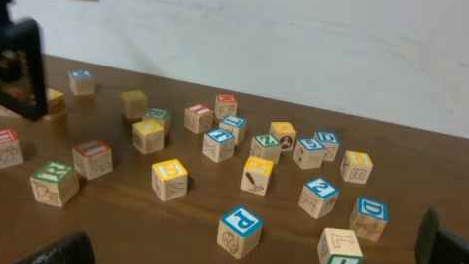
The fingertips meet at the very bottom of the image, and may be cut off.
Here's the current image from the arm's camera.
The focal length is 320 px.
Please report the distance between the fingertips and the cube located at (171, 175). Reply in plain English.
Answer:
Right now, the cube located at (171, 175) is 25.7 cm from the gripper tips.
what sideways move puts the gripper in line with the yellow block located at (259, 165)? Reply in plain English.
Answer:
The left/right displacement of the yellow block located at (259, 165) relative to the tool tip is 0.6 cm to the right.
Approach-axis distance from fingertips to the yellow block located at (259, 165), please. Reply in plain English.
Answer:
Counting only the direction the gripper points, the yellow block located at (259, 165) is ahead of the jaw tips by 26.0 cm.
